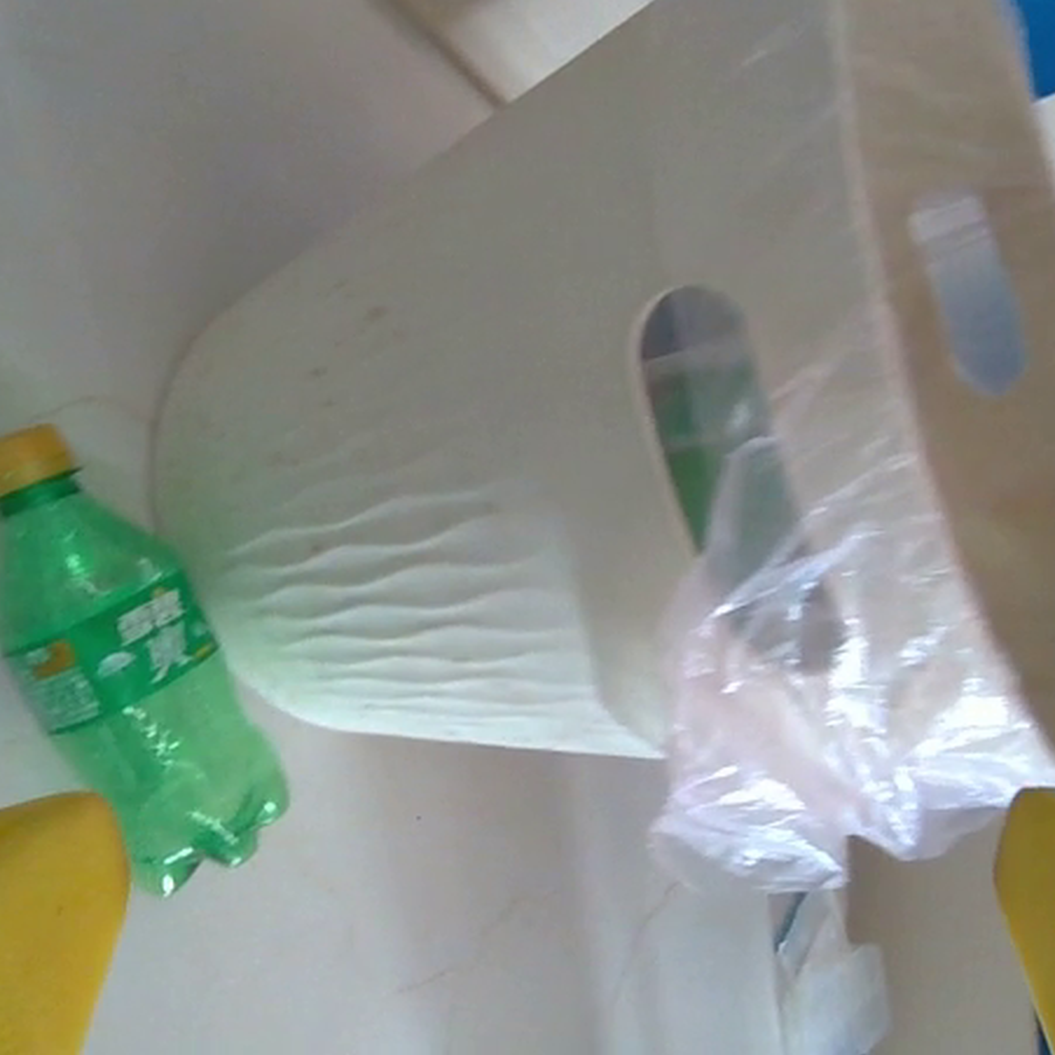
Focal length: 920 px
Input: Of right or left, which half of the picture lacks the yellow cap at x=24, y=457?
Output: Right.
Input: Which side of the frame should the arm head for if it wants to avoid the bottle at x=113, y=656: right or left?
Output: Right.
